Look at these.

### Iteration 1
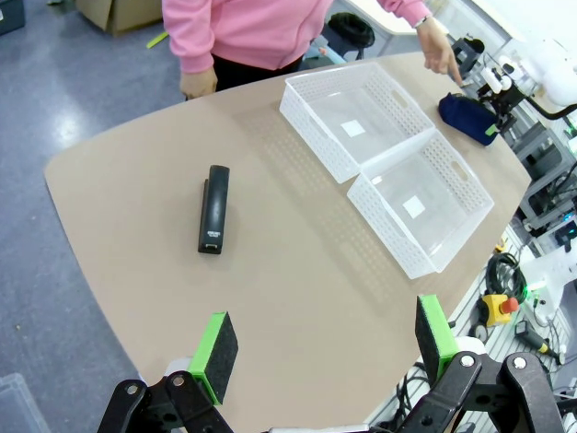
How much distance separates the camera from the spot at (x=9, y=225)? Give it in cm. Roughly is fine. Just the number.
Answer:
111
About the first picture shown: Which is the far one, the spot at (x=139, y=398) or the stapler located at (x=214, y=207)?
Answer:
stapler located at (x=214, y=207)
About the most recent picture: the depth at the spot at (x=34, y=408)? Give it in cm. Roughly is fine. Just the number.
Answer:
84

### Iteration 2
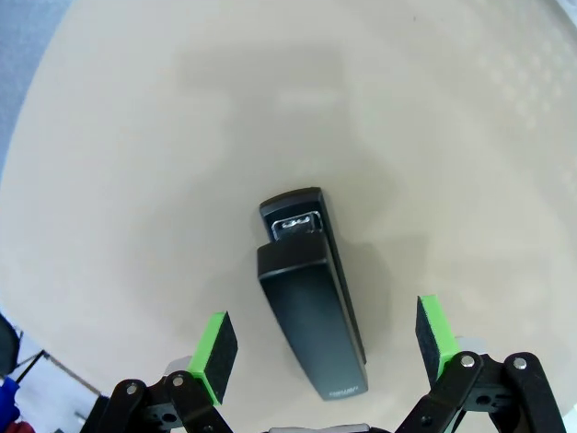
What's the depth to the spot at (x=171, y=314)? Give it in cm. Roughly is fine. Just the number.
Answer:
20
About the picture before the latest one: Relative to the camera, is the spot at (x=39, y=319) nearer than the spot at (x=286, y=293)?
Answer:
No

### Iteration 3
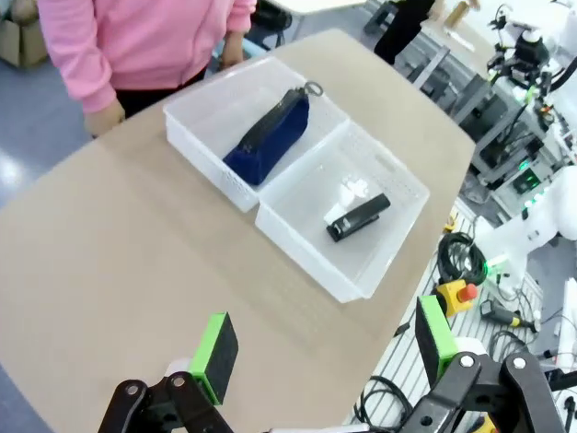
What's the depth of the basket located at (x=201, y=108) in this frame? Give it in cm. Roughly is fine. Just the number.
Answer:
57
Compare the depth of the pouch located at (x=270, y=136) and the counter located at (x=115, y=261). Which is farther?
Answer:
pouch
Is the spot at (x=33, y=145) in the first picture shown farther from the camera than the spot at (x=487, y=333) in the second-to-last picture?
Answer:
Yes
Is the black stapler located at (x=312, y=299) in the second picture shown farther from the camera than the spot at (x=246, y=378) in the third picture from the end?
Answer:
No
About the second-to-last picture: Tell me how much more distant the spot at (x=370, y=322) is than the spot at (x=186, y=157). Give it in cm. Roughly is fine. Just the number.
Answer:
3
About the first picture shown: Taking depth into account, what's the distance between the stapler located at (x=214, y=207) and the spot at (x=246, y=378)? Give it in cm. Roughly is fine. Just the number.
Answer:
23
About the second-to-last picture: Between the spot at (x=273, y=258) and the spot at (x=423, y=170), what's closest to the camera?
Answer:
spot at (x=273, y=258)
